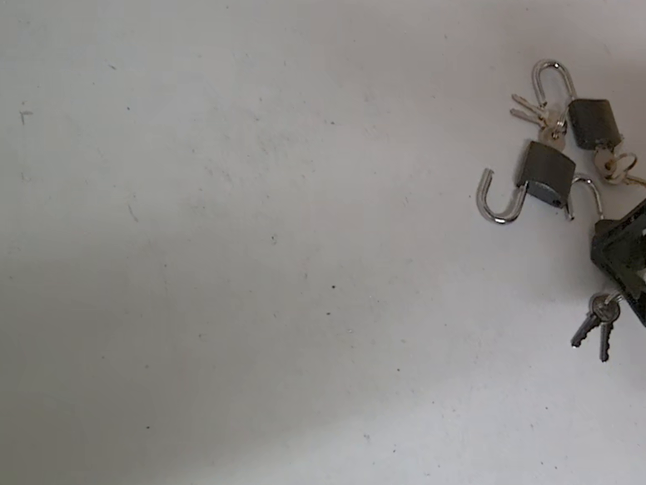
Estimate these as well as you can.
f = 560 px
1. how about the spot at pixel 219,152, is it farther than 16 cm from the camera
Yes
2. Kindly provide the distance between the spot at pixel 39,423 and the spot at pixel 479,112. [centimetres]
26.1 cm
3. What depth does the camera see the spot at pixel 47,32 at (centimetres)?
30.1 cm
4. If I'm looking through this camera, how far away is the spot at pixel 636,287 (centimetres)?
27.1 cm
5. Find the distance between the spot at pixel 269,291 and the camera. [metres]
0.274 m
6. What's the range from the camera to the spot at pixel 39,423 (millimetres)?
240 mm
